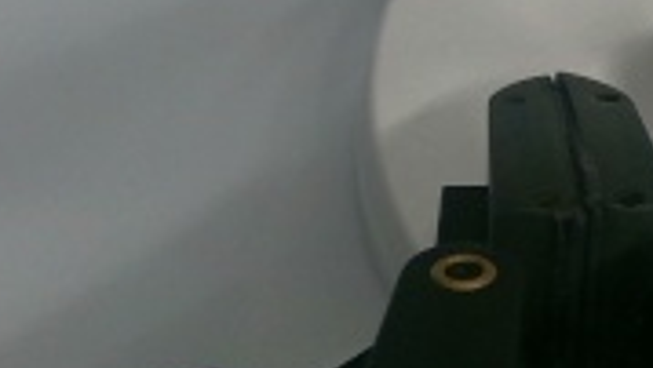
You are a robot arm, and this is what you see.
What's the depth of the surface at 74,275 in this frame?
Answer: 137 millimeters
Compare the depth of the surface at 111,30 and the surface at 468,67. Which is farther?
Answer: the surface at 111,30
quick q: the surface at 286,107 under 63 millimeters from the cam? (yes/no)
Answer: no
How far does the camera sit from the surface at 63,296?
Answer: 136 millimeters
